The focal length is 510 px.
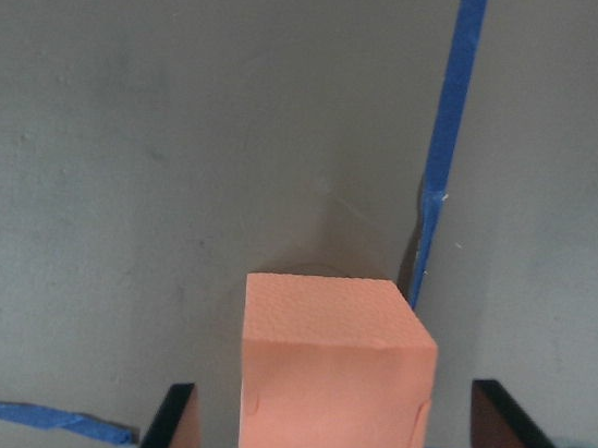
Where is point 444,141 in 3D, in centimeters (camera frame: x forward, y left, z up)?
(19.5, -5.6, 3.2)

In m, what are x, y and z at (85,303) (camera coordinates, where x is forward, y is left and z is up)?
(0.201, 0.085, -0.032)

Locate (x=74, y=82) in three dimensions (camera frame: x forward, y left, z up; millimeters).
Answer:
(182, 82, 52)

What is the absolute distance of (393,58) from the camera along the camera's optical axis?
0.187m

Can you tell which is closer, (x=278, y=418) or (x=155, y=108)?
(x=278, y=418)

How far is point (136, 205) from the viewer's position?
19.4cm

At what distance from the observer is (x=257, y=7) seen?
0.180 metres

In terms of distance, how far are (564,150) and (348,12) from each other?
0.100 metres

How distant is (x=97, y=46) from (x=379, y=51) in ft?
0.336

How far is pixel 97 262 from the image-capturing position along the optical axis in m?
0.198

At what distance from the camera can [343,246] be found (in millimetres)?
202

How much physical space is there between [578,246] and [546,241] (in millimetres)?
14

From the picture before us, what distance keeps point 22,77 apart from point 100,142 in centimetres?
3.5

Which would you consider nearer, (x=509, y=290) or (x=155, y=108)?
(x=155, y=108)

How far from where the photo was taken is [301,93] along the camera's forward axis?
7.40 inches

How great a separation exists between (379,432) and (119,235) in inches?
4.67

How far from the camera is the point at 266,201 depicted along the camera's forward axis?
19.6 centimetres

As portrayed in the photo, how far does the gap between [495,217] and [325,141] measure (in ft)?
0.247

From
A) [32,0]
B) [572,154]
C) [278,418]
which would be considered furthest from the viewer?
[572,154]

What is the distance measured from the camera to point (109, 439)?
0.216m

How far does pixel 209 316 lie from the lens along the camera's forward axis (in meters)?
0.206

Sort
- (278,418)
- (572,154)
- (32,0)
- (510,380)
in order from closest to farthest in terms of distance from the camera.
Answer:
1. (278,418)
2. (32,0)
3. (572,154)
4. (510,380)
